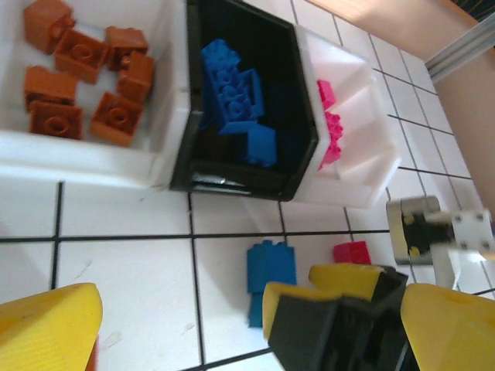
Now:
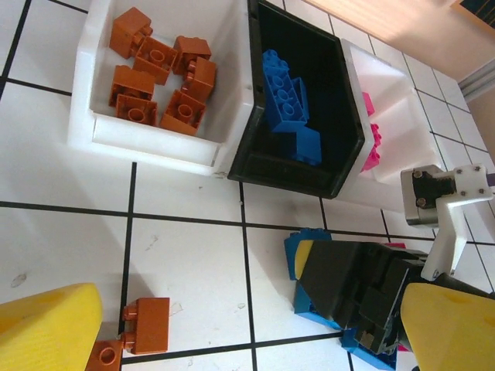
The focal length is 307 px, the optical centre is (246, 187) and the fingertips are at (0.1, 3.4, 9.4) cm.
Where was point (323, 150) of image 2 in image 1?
[278, 149]
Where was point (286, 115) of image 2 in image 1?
[233, 115]
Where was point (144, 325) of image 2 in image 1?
out of view
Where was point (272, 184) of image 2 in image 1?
[220, 192]
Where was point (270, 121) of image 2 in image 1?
[215, 123]
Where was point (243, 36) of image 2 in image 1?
[178, 30]
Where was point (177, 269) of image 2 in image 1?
[114, 294]
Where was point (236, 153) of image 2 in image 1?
[175, 163]
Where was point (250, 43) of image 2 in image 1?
[186, 38]
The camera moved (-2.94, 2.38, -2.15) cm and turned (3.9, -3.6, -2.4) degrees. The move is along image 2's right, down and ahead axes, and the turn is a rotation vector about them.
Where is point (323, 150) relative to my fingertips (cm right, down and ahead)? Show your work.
In image 1: (278, 149)
Lens distortion: small
Corrected for the turn = (278, 149) rotated by (-3.9, 3.6, 2.4) degrees = (299, 172)
Disparity in x = 299 - 323 = -24 px
Pixels from centre = 299 - 246 = 53 px
Depth = (focal length * move right - pixels from centre * move ahead) / disparity = (307 * (-2.94) - 53 * (-2.15)) / (-24) = (-902.58 - (-113.95)) / (-24) = -788.63 / (-24) = 32.9 cm
Right of the camera = (x - centre x) * depth / focal length = (323 - 246) * 32.9 / 307 = 8.3 cm
Down from the camera = (y - centre y) * depth / focal length = (150 - 187) * 32.9 / 307 = -4.0 cm
From the fingertips = (right, down, depth) - fingertips = (8.3, -4.0, 32.9) - (0.1, 3.4, 9.4) = (8.2, -7.4, 23.5) cm
Would the fingertips close on that exact spot? no
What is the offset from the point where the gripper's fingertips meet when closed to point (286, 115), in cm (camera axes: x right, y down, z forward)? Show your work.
In image 1: (233, 115)
Lens distortion: small
Corrected for the turn = (233, 115) rotated by (-3.9, 3.6, 2.4) degrees = (255, 137)
Disparity in x = 255 - 286 = -31 px
Pixels from centre = 255 - 246 = 9 px
Depth = (focal length * move right - pixels from centre * move ahead) / disparity = (307 * (-2.94) - 9 * (-2.15)) / (-31) = (-902.58 - (-19.35)) / (-31) = -883.23 / (-31) = 28.5 cm
Right of the camera = (x - centre x) * depth / focal length = (286 - 246) * 28.5 / 307 = 3.7 cm
Down from the camera = (y - centre y) * depth / focal length = (115 - 187) * 28.5 / 307 = -6.7 cm
From the fingertips = (right, down, depth) - fingertips = (3.7, -6.7, 28.5) - (0.1, 3.4, 9.4) = (3.6, -10.1, 19.1) cm
Would the fingertips close on that exact spot? no
